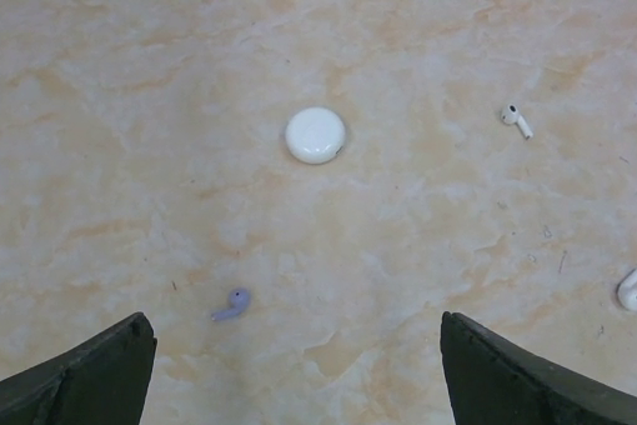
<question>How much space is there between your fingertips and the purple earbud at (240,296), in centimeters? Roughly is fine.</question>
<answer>roughly 22 centimeters</answer>
